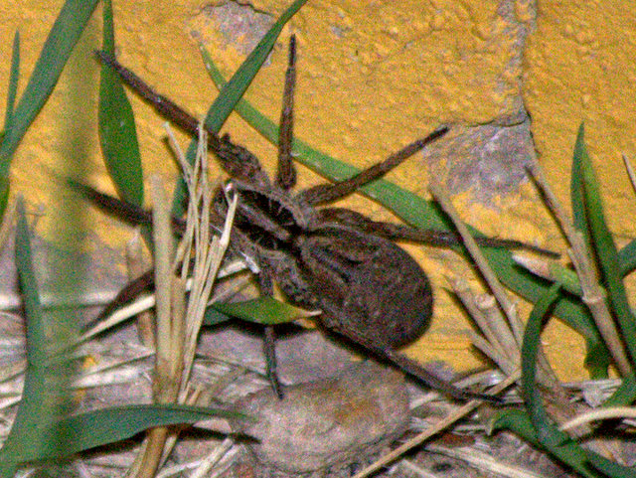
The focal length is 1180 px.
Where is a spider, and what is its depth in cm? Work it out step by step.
Pixel: (316, 242)
Opposite edges: (97, 52), (491, 398)
Size in pixels = √((491 − 97)² + (398 − 52)²) = 524 px
True size ≈ 6.5 cm
Depth = focal length × true size ÷ size in pixels = 1180 × 6.5 ÷ 524 = 14.6 cm
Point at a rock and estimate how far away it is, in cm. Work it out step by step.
Pixel: (328, 418)
Opposite edges: (235, 428), (407, 398)
Size in pixels = √((407 − 235)² + (428 − 398)²) = 175 px
True size ≈ 2.1 cm
Depth = focal length × true size ÷ size in pixels = 1180 × 2.1 ÷ 175 = 14.2 cm
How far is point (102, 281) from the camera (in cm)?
15.4
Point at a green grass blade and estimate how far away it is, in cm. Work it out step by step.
Pixel: (420, 217)
Opposite edges: (200, 50), (608, 357)
Size in pixels = √((608 − 200)² + (357 − 50)²) = 511 px
True size ≈ 6.1 cm
Depth = focal length × true size ÷ size in pixels = 1180 × 6.1 ÷ 511 = 14.1 cm
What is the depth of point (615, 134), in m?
0.13
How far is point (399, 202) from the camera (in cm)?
14.2
